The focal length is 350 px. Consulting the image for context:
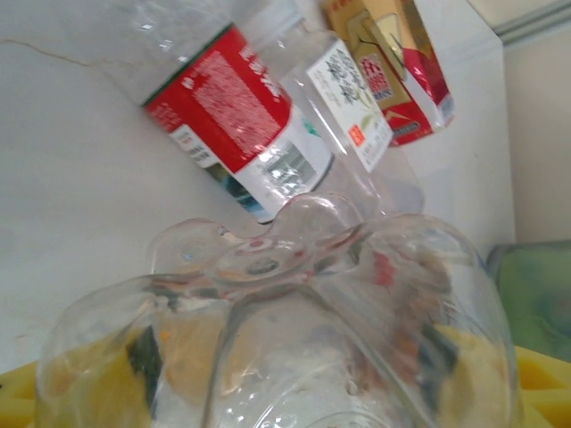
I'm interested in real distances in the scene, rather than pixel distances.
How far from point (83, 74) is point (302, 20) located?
0.132 meters

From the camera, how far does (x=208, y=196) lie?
21.5 centimetres

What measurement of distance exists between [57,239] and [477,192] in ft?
1.681

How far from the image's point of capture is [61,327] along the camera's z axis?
0.511 feet

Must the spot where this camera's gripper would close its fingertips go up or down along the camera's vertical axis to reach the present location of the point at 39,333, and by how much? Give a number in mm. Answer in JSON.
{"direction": "down", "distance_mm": 19}

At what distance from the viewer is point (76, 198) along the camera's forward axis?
16.7cm

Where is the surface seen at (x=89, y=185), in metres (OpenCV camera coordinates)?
(-0.097, -0.014, 0.172)

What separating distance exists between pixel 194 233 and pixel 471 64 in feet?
1.696

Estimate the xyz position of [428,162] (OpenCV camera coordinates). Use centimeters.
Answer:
(16.6, -5.9, 40.7)

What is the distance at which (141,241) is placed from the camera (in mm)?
186

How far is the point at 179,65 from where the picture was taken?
0.504 feet

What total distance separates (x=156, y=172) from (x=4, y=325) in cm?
9.7

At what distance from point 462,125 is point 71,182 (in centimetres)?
48.1

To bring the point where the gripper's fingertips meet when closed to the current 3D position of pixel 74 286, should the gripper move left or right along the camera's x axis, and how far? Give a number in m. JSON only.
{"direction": "left", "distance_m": 0.101}

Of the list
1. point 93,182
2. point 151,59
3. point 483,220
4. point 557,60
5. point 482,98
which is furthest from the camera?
point 557,60

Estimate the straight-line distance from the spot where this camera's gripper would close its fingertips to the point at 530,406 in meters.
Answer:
0.054

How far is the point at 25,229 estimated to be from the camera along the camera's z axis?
154 millimetres

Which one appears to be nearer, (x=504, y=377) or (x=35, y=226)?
(x=504, y=377)

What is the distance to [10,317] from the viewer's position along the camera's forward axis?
0.148 meters

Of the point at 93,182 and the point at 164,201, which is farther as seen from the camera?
the point at 164,201

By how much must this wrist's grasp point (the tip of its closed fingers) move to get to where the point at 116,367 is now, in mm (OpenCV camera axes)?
(-36, -3, -22)

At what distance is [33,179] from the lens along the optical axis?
15.7 centimetres

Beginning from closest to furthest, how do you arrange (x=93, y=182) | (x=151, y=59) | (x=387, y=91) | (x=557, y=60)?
(x=151, y=59), (x=93, y=182), (x=387, y=91), (x=557, y=60)

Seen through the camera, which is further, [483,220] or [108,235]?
[483,220]

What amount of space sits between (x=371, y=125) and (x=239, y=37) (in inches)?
4.58

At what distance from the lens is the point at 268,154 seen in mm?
179

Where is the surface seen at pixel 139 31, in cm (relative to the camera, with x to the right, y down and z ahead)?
(-6.2, -7.8, 14.8)
